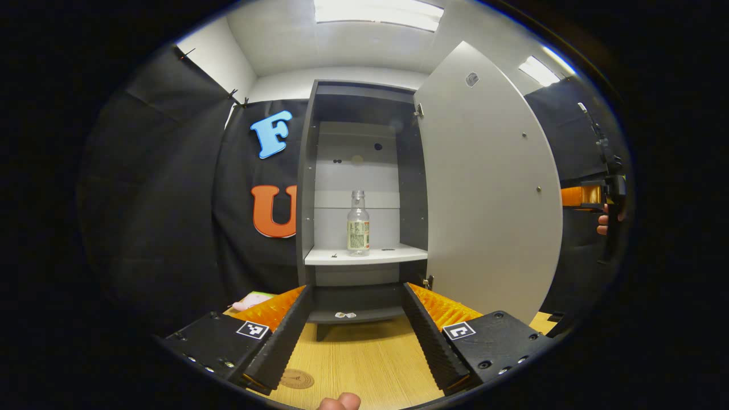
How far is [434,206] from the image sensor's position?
458 mm

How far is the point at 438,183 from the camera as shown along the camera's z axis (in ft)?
1.439

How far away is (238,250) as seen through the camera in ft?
2.478

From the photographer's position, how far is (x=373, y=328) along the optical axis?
19.61 inches

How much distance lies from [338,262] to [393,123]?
0.696 metres

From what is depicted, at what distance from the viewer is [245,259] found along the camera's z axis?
762 mm

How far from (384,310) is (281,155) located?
0.932 metres

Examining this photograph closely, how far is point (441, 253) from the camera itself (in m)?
0.413

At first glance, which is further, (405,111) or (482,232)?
(405,111)

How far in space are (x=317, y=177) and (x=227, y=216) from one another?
0.555 metres

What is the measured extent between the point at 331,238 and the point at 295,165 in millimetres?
491

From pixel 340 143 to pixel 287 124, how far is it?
467 millimetres

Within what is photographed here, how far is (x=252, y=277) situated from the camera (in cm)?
76.7

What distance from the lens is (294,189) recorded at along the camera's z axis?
85.2 cm

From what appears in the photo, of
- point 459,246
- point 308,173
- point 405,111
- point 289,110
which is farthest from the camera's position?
point 289,110

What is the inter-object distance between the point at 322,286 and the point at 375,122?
81.8 cm

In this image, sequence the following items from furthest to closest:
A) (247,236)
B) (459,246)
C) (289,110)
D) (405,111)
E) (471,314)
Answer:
1. (289,110)
2. (247,236)
3. (405,111)
4. (459,246)
5. (471,314)

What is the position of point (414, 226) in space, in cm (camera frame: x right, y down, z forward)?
(17.4, 8.0, 58.9)

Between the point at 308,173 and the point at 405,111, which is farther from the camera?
the point at 405,111

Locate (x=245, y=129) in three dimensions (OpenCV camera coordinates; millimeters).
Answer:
(-703, -521, 838)

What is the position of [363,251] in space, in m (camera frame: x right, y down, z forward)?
(0.002, 0.136, 0.467)

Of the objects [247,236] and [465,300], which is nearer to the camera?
[465,300]

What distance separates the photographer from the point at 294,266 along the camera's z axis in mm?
789
